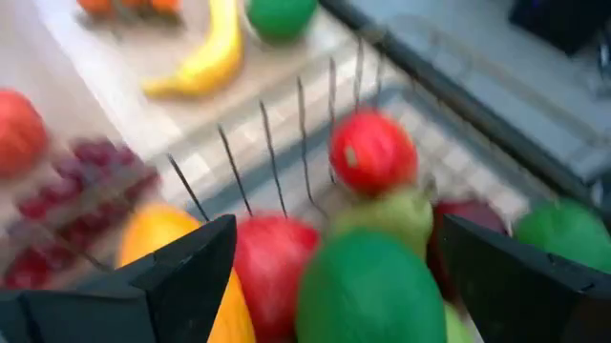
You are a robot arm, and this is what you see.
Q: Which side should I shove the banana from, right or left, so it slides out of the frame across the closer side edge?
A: right
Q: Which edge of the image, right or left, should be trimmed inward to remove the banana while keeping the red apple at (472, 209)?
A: left
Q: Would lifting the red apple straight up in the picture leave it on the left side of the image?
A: no
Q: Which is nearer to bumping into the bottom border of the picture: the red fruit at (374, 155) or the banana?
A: the red fruit
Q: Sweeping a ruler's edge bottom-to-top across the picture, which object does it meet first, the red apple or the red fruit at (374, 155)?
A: the red apple
